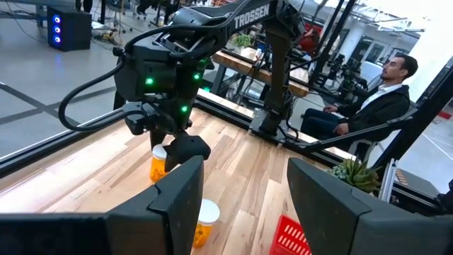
Q1. If I nudge the gripper to the left, will it move toward the white cap at (209, 211)?
A1. Yes

Q2. Which sideways direction should the gripper take to line up with the red basket at (294, 244)?
A2. Right

